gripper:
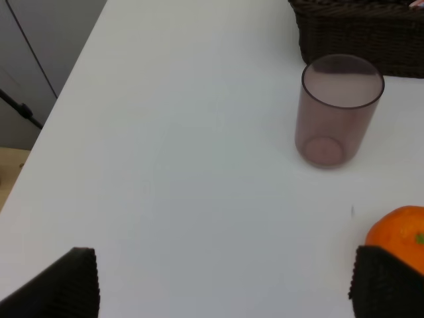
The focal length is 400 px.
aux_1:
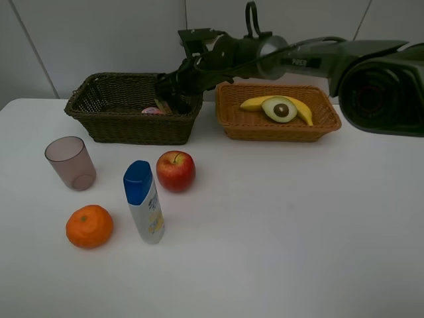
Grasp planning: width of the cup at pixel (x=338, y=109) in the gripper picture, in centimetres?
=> That'd be about 6.0 cm.
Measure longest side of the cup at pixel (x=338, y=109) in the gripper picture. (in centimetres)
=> It's 10.4 cm long.
